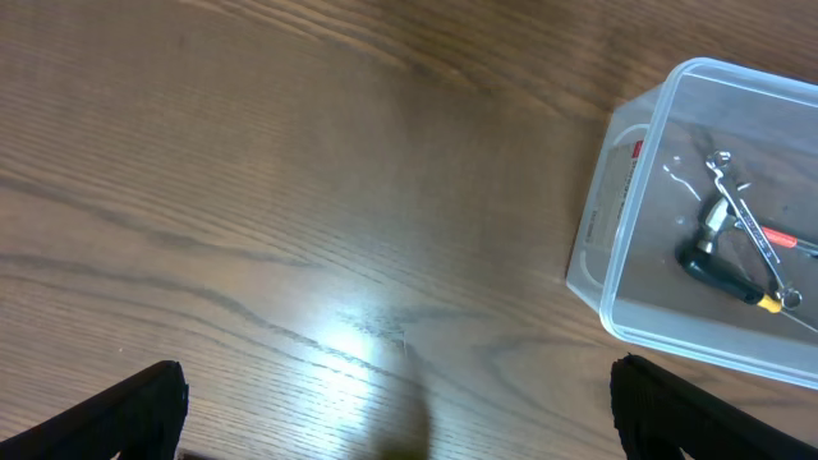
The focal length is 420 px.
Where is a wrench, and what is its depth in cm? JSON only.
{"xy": [748, 217], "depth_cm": 35.7}
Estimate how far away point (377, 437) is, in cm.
37.4
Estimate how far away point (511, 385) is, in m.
0.372
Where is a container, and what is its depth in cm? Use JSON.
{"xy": [614, 243], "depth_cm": 26.2}
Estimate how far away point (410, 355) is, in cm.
36.8
